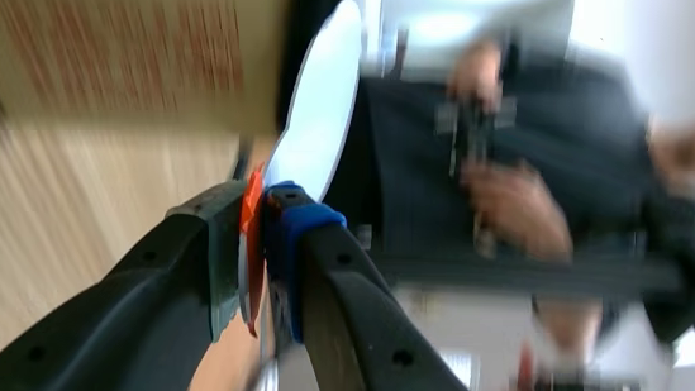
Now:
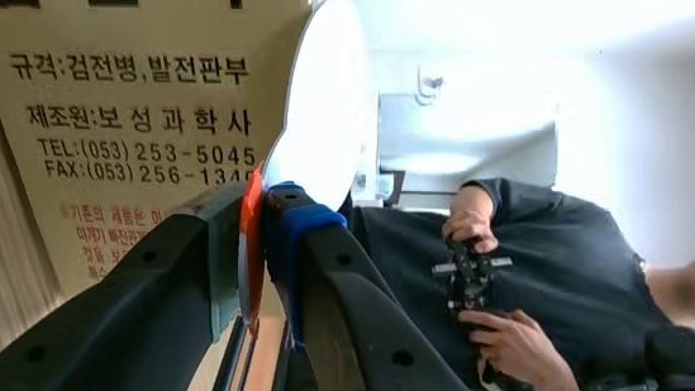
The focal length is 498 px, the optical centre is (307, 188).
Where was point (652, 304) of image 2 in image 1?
[653, 164]
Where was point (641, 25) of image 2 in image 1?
out of view
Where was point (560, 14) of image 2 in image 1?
out of view
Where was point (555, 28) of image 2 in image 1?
out of view
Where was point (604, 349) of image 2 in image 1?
[600, 206]
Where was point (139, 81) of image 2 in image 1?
out of view
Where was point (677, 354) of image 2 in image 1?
[672, 210]
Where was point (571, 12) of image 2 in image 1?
out of view
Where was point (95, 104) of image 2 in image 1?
out of view
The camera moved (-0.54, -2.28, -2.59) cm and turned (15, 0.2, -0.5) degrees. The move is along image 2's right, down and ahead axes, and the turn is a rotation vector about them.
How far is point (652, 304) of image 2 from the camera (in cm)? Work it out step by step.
Match in image 1: (653, 164)
Lens distortion: small
Without the rotation = (653, 164) rotated by (-15, -0.2, 0.5) degrees = (658, 299)
Shift in x = 658 - 652 = 6 px, too small to triangulate
Depth by eye: about 92.2 cm
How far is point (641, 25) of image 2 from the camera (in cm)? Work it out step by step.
Match in image 1: out of view, so can't triangulate
Depth by eye: about 217.1 cm
